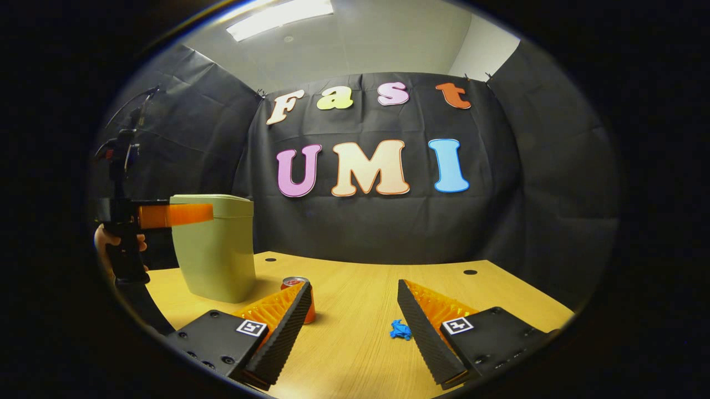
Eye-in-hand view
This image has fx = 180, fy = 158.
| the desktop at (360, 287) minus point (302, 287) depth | 364 millimeters |
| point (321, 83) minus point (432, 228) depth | 220 millimeters |
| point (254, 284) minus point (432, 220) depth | -212 millimeters |
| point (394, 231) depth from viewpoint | 720 millimeters |
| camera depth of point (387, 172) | 731 millimeters |
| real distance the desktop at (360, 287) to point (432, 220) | 409 millimeters |
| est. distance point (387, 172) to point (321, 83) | 883 millimeters |
